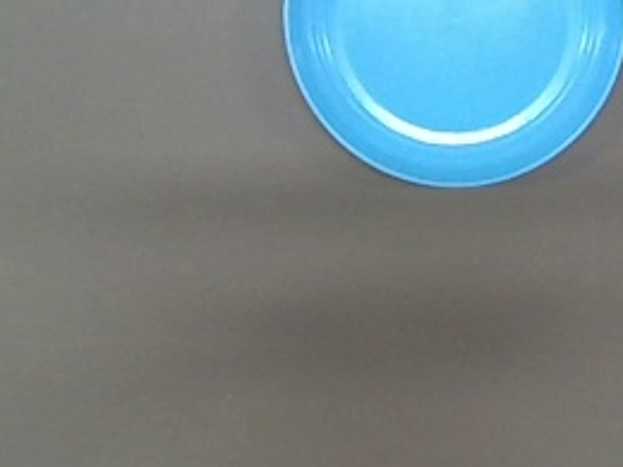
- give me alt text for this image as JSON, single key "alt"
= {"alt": "A blue plate partly in view on a plain grey-brown surface"}
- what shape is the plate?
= Round
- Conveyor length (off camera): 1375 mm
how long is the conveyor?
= 1375 mm
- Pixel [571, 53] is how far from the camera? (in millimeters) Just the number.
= 532
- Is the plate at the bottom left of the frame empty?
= The plate is actually at the top right of the frame, and the part in view is empty.
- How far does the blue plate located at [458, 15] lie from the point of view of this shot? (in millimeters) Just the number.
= 536
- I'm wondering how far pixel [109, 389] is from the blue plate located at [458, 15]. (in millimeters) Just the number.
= 326
